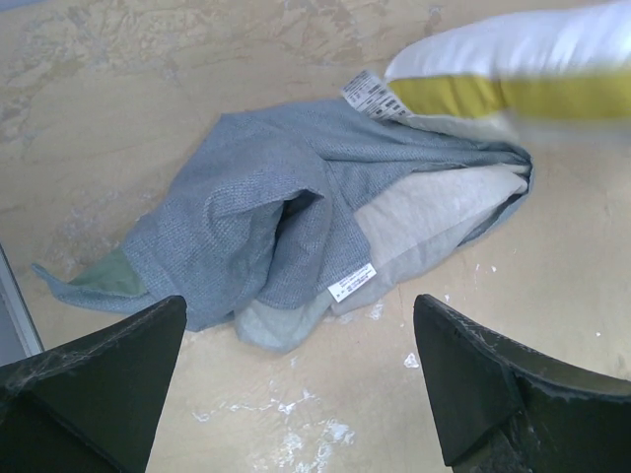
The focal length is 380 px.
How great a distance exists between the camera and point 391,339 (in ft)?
1.428

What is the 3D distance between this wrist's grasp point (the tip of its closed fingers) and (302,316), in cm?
23.9

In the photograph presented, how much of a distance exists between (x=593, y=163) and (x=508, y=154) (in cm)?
19.0

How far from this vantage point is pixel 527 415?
69 millimetres

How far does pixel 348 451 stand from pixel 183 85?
1.457 feet

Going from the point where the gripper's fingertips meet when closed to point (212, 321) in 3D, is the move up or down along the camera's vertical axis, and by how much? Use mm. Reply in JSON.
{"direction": "down", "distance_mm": 48}

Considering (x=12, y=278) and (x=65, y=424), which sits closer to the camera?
(x=65, y=424)

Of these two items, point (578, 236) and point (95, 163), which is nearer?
point (95, 163)

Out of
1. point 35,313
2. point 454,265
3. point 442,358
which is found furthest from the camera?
point 454,265

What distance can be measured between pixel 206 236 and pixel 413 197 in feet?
0.711

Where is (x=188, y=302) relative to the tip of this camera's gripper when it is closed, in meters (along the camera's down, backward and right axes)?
(0.027, -0.171, -0.102)

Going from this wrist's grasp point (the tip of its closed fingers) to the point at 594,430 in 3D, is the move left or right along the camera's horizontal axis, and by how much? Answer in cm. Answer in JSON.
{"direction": "right", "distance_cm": 4.7}

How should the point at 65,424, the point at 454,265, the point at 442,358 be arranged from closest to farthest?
1. the point at 65,424
2. the point at 442,358
3. the point at 454,265

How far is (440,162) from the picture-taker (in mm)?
399

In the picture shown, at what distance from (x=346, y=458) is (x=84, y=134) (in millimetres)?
448

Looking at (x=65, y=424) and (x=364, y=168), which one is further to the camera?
(x=364, y=168)

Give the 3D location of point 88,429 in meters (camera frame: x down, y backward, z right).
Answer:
(0.042, -0.084, -0.052)

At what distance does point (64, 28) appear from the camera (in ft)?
1.353

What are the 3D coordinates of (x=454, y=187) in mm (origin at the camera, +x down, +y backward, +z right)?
(-53, -388, 135)

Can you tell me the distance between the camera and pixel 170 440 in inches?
15.25

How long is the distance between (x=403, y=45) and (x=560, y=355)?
0.432m

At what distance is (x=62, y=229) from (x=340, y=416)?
1.159 feet

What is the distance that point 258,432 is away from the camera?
1.318 feet

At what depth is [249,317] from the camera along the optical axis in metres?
0.368

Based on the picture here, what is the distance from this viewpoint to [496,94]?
1.063 ft

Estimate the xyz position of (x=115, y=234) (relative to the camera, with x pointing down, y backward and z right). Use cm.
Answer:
(-0.6, -39.8, -21.4)

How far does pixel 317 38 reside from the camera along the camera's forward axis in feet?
1.506
